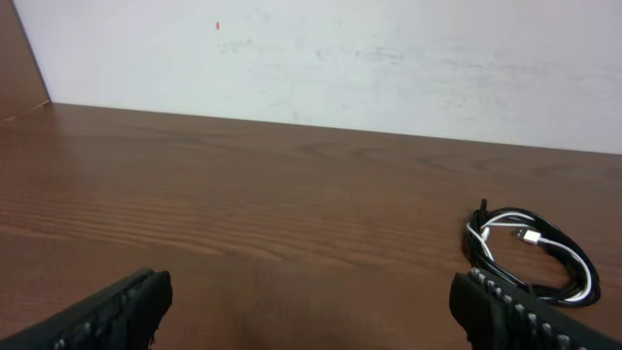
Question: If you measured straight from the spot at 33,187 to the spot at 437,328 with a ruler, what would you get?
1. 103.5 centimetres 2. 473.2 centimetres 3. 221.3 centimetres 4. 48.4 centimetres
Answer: 4.

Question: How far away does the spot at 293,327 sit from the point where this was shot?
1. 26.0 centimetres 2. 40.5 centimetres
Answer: 1.

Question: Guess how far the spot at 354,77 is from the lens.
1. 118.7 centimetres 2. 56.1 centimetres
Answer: 2.

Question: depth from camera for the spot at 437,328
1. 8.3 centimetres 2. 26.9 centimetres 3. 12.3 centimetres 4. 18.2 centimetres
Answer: 2.

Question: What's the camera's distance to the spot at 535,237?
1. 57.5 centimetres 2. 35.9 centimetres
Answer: 2.

